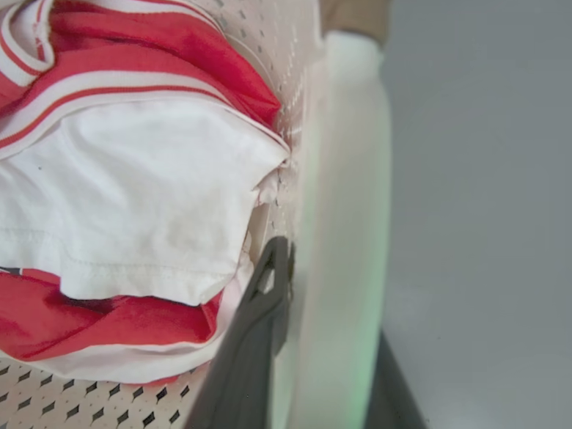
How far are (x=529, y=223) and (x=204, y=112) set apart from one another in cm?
22.6

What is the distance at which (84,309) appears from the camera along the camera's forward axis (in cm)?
18.8

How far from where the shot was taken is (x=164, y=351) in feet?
0.60

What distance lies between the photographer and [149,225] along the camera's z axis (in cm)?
17.6

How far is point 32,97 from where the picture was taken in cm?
17.7

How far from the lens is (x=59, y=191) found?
0.17 metres

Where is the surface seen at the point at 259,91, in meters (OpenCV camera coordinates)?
(-0.014, -0.062, 0.185)

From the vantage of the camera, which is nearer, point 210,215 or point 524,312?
point 210,215

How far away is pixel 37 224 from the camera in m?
0.17

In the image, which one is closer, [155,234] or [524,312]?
[155,234]

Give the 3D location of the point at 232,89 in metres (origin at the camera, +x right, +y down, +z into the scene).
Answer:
(-0.027, -0.064, 0.188)

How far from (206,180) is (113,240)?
0.05 meters

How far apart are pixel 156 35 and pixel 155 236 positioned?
3.88 inches

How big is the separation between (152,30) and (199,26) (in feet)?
0.07

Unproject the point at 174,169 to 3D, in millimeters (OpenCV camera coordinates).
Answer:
(-53, -22, 175)

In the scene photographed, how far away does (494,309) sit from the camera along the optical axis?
0.25 metres

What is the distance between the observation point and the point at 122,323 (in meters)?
0.18

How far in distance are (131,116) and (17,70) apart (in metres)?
0.06

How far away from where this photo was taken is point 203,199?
0.18 m

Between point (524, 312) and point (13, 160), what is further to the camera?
point (524, 312)

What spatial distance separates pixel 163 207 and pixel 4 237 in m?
0.08
